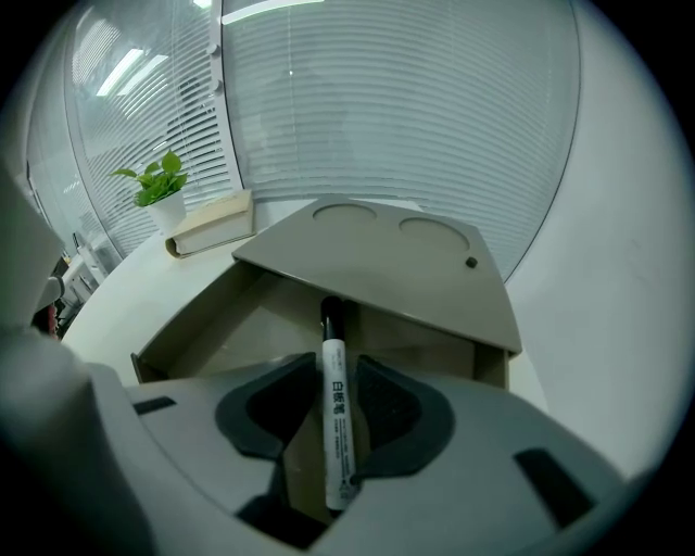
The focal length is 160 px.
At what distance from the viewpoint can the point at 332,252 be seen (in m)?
0.140

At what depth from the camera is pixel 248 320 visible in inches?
5.37

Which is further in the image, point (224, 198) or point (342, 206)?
point (224, 198)

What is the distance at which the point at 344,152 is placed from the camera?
341 mm

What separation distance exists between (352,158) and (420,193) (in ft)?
0.688

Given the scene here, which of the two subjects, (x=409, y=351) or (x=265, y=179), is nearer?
(x=409, y=351)

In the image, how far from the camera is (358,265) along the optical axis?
0.416 feet

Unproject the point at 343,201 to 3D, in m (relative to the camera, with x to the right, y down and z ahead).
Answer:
(-0.001, -0.116, 0.237)

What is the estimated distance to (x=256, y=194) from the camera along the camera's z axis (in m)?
0.405

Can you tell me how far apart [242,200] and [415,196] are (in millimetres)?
429

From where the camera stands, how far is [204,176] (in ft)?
1.132

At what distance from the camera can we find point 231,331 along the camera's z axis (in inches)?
5.02

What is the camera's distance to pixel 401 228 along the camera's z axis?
0.177 meters

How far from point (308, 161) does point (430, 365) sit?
0.461 meters

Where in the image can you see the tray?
(205, 316)

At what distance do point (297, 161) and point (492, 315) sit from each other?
469 millimetres

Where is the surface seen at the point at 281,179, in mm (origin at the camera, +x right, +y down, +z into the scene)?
(-166, -261, 384)

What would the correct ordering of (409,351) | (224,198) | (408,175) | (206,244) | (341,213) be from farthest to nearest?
(408,175) → (224,198) → (206,244) → (341,213) → (409,351)

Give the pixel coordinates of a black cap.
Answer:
(332,319)
